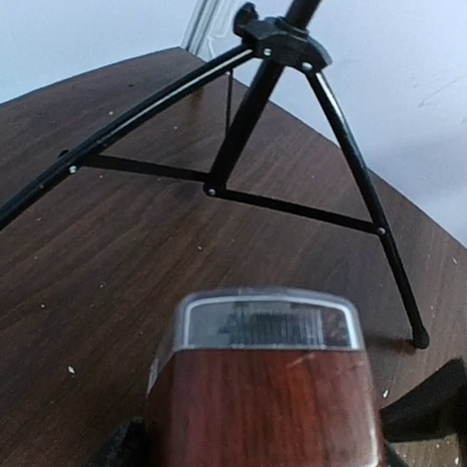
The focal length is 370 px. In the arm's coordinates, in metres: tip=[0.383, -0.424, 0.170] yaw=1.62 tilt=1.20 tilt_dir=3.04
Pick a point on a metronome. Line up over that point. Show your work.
Metronome: pixel (260, 412)
Spot straight below the gripper: (245, 441)
Error right in the picture: about -0.013 m (measured parallel to the ground, though from here the point appears right of the landing spot)
Error up in the picture: about -0.005 m (measured parallel to the ground, though from here the point appears above the landing spot)
Picture right, in the arm's axes = (cos(yaw), sin(yaw)) = (cos(1.62), sin(1.62)) = (-0.049, 0.999)
Picture up, in the arm's axes = (-sin(yaw), cos(yaw)) = (-0.999, -0.049)
Move = error right * picture right + error up * picture up = -0.013 * (-0.049, 0.999) + (-0.005) * (-0.999, -0.049) = (0.006, -0.013) m
New position = tip + move = (0.383, -0.424) + (0.006, -0.013) = (0.389, -0.437) m
Length of the move = sqrt(0.006^2 + (-0.013)^2) = 0.014 m
Lined up already (within 0.02 m)? 0.014 < 0.02, so yes
